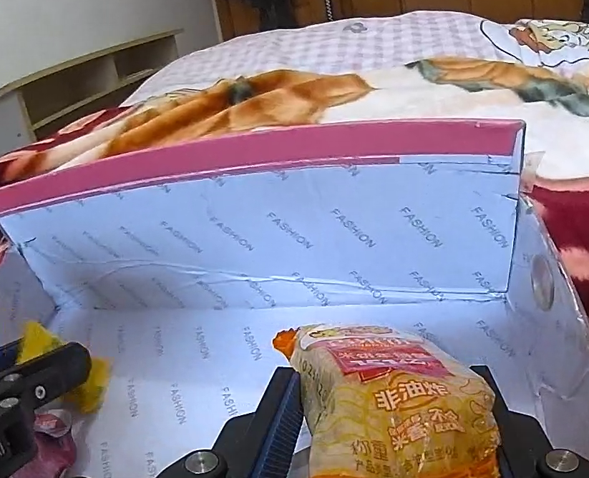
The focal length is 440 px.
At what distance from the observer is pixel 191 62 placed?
1.019 metres

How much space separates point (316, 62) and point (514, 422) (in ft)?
2.505

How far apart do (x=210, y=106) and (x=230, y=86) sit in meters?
0.058

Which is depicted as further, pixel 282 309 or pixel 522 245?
pixel 282 309

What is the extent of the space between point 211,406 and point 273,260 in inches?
2.72

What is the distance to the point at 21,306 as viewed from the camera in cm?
23.5

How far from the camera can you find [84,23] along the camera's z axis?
187.8 cm

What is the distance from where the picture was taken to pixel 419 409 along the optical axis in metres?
0.084

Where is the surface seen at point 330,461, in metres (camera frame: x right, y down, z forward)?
(0.006, 0.044, 0.079)

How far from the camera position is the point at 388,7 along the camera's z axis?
2.583 m

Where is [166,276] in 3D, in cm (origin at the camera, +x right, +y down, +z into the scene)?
(-6.6, 1.8, 22.0)

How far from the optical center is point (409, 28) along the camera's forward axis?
801mm

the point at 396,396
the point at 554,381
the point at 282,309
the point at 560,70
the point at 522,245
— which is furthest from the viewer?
the point at 560,70

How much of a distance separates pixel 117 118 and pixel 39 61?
1434mm

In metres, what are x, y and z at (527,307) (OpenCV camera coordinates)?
(0.086, 0.025, 0.147)

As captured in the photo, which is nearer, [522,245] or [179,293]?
[522,245]

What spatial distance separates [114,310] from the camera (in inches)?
9.65

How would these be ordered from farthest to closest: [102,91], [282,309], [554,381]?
1. [102,91]
2. [282,309]
3. [554,381]

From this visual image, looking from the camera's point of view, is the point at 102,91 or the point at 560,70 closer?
the point at 560,70

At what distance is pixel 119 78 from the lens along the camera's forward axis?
172.6cm

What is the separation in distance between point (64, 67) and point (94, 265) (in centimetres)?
146.4

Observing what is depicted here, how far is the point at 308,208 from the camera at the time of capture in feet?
0.559

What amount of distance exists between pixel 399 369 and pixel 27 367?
0.145 m
